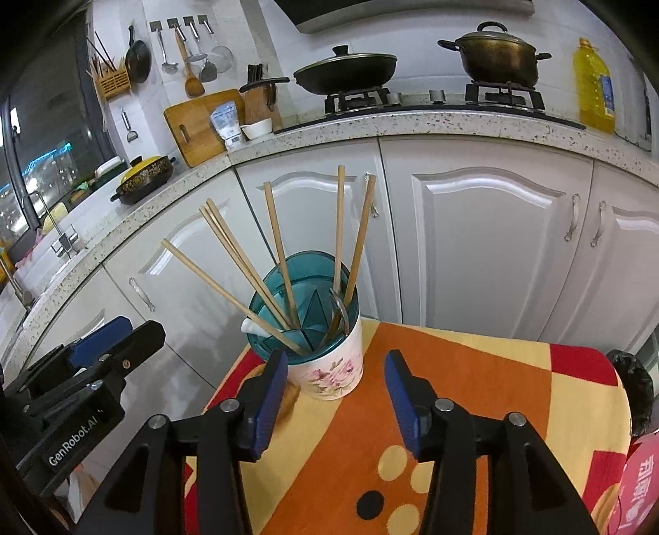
d(the surface at (204, 251), the surface at (447, 422)) = 0.711 m
measured distance the surface at (189, 97) to the surface at (315, 336) = 1.053 m
the surface at (283, 202) distance from viewpoint = 0.674 m
the surface at (204, 251) distance to camera = 0.639 m
